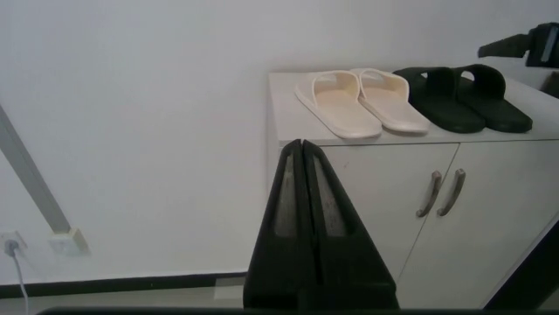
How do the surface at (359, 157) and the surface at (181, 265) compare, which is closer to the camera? surface at (359, 157)
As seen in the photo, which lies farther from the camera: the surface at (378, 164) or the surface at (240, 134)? surface at (240, 134)
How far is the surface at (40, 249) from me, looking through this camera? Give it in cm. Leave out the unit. 69.8
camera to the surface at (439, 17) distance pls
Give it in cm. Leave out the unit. 51.3
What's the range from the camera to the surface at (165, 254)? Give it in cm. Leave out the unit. 75.3
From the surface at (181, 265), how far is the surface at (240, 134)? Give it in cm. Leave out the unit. 44.6
